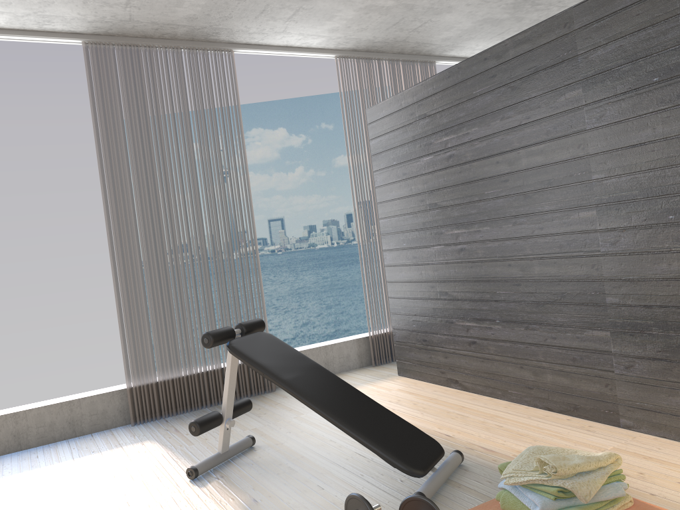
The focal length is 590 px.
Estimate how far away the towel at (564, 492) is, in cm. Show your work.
Edge pixels: (500, 472), (625, 479)
True span: about 48.7 cm
Span in the image = sqrt((625 - 500)^2 + (479 - 472)^2) = 125 px
Depth = focal length * true span / span in the image = 590 * 48.7 / 125 = 229.9 cm
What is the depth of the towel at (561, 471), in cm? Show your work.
Edge pixels: (504, 469), (607, 477)
True span: about 39.8 cm
Span in the image = sqrt((607 - 504)^2 + (477 - 469)^2) = 103 px
Depth = focal length * true span / span in the image = 590 * 39.8 / 103 = 228.0 cm
